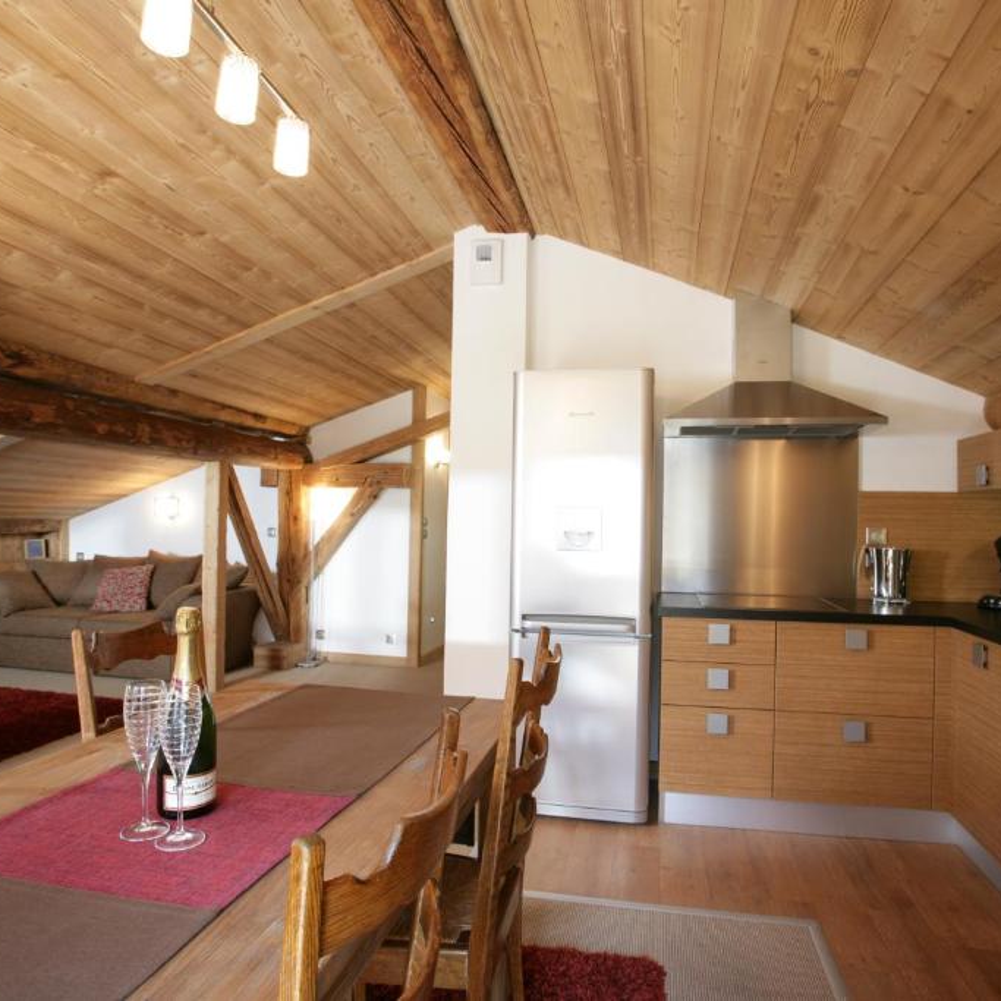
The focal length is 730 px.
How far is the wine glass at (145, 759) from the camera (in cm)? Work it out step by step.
Opposite edges: (144, 681), (143, 841)
Real span ~ 24.2 cm
Span in pixels = sqrt((144 - 143)**2 + (841 - 681)**2) = 160 px
Depth = focal length * real span / span in pixels = 730 * 24.2 / 160 = 110.4 cm
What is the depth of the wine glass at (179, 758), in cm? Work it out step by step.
Opposite edges: (183, 682), (181, 852)
Real span ~ 25.3 cm
Span in pixels = sqrt((183 - 181)**2 + (852 - 682)**2) = 170 px
Depth = focal length * real span / span in pixels = 730 * 25.3 / 170 = 108.6 cm
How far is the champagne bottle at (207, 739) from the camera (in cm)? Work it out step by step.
Opposite edges: (189, 606), (189, 817)
Real span ~ 34.1 cm
Span in pixels = 817 - 606 = 211 px
Depth = focal length * real span / span in pixels = 730 * 34.1 / 211 = 118.0 cm
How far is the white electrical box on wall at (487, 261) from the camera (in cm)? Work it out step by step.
Opposite edges: (487, 238), (487, 284)
Real span ~ 23.3 cm
Span in pixels = 284 - 238 = 46 px
Depth = focal length * real span / span in pixels = 730 * 23.3 / 46 = 369.8 cm
